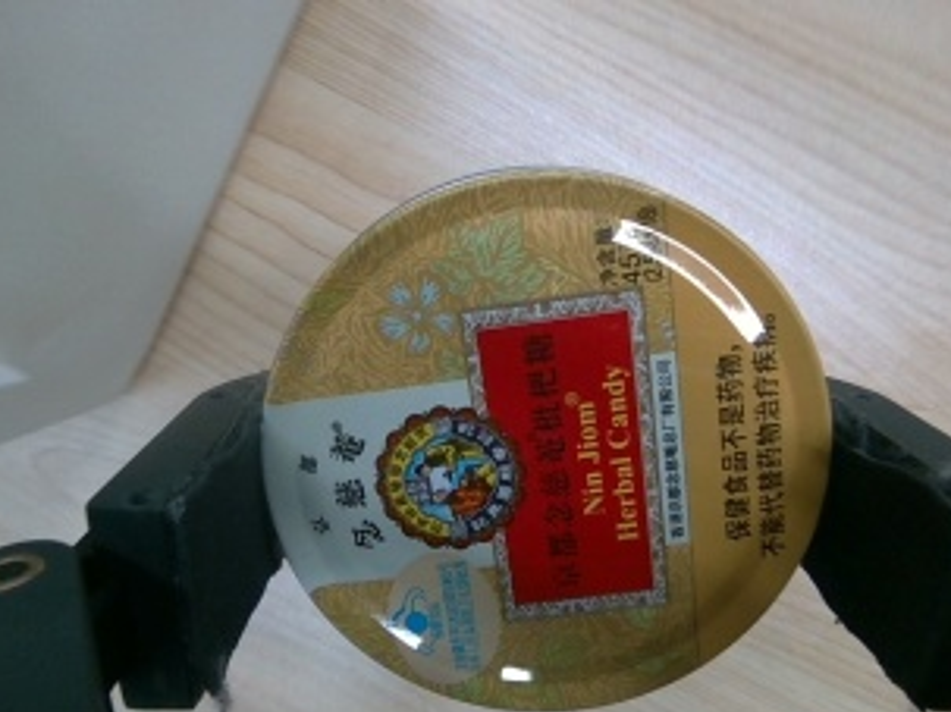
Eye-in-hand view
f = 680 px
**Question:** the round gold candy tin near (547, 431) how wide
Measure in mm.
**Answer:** 66 millimeters

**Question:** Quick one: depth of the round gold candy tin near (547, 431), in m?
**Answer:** 0.078 meters

